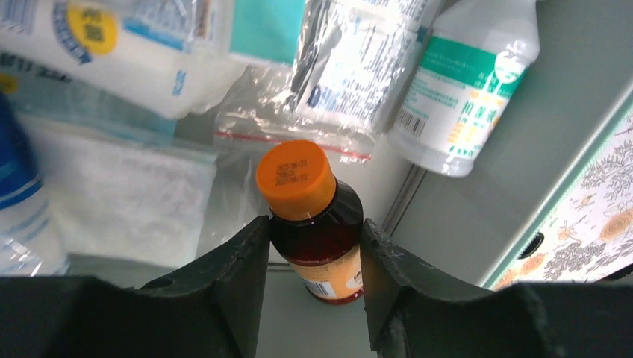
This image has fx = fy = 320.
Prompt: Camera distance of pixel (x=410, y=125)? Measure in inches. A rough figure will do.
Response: Approximately 6 inches

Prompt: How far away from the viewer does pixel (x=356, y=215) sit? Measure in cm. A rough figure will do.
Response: Approximately 13 centimetres

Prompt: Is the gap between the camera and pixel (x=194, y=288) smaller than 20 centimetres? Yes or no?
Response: Yes

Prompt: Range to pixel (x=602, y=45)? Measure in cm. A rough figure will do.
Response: Approximately 12 centimetres

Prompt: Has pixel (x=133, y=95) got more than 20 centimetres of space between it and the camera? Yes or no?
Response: No

